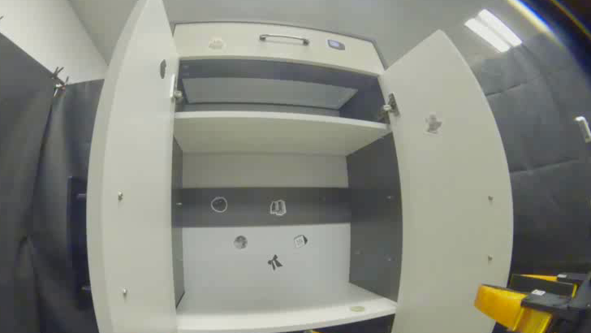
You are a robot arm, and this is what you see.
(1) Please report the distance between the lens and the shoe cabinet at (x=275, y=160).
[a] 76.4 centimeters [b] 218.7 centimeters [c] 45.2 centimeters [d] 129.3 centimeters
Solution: [a]
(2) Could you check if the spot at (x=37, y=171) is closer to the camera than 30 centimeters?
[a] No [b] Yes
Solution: [a]
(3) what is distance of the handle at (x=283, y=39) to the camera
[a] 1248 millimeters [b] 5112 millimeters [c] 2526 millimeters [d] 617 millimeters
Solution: [d]
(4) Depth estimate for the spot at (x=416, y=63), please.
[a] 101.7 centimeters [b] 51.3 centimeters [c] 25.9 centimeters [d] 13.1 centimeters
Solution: [b]
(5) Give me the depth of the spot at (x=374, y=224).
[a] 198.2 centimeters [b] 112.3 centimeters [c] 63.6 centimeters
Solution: [c]
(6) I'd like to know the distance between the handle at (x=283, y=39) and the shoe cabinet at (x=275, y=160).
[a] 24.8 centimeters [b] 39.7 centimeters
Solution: [b]
